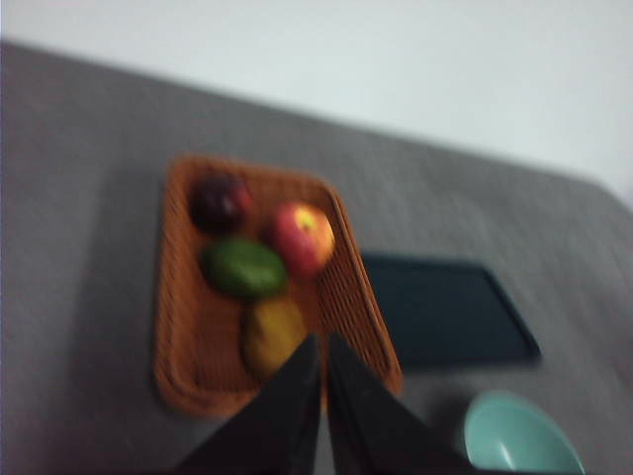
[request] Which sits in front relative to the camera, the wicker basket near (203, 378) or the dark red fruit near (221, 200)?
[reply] wicker basket
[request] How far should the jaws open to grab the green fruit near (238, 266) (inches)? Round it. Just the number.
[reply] 3
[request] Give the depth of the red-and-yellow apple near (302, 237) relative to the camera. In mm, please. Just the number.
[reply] 441
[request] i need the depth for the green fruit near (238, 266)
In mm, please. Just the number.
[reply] 407
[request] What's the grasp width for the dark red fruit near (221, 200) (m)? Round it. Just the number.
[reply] 0.06
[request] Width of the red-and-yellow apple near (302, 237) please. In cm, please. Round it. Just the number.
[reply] 6
